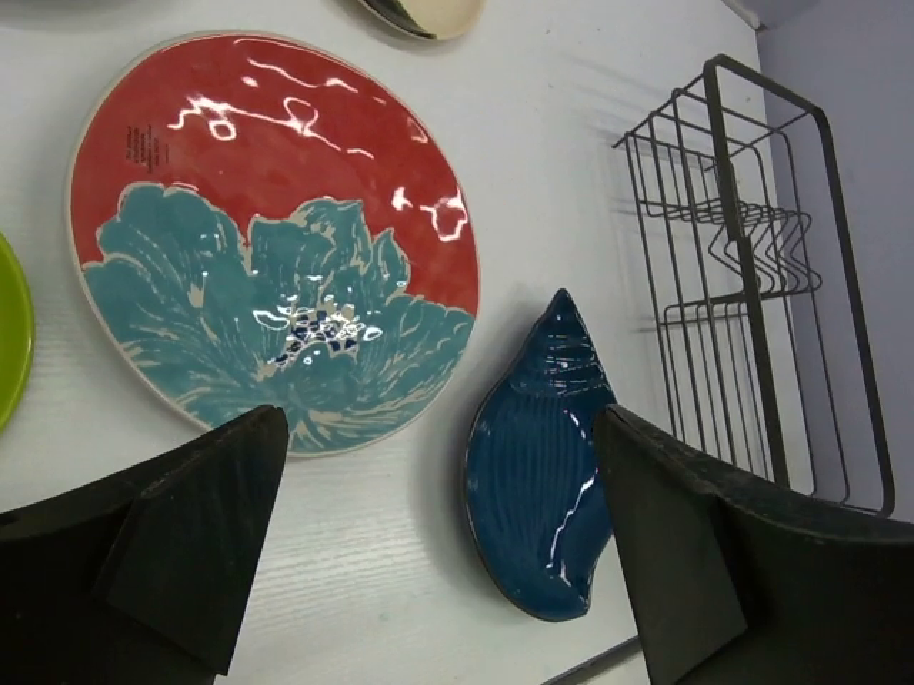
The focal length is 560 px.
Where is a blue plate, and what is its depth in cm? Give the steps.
Location: (539, 457)
Edges: (535, 616), (542, 315)
Size in pixels = √((542 - 535)² + (616 - 315)²) = 301 px
Physical size ≈ 18.9 cm
Distance from the camera = focal length × physical size / size in pixels = 560 × 18.9 / 301 = 35.2 cm
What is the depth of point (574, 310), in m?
0.40
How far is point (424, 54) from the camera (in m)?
0.37
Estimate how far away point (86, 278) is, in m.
0.21
